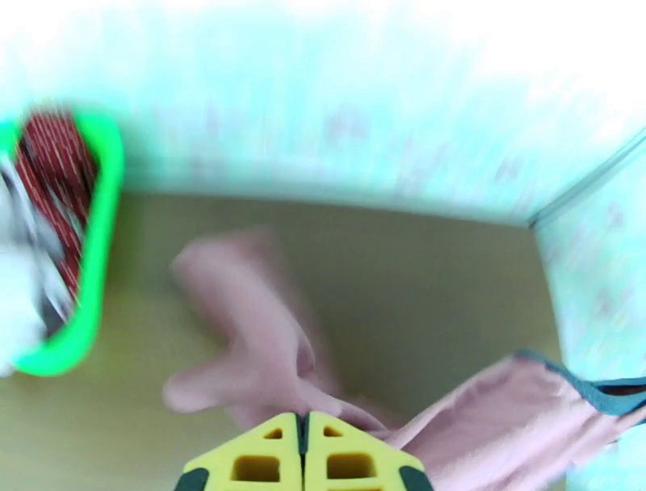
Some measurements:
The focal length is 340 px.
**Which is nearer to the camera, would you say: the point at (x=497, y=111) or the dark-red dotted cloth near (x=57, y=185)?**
Closer: the dark-red dotted cloth near (x=57, y=185)

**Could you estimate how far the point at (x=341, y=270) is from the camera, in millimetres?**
Approximately 432 mm.

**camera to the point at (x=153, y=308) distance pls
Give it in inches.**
It's roughly 13.5 in from the lens.

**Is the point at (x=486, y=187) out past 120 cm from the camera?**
No

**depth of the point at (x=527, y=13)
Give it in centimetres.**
21.7 cm.

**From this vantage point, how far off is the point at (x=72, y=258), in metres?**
0.265 m or so.

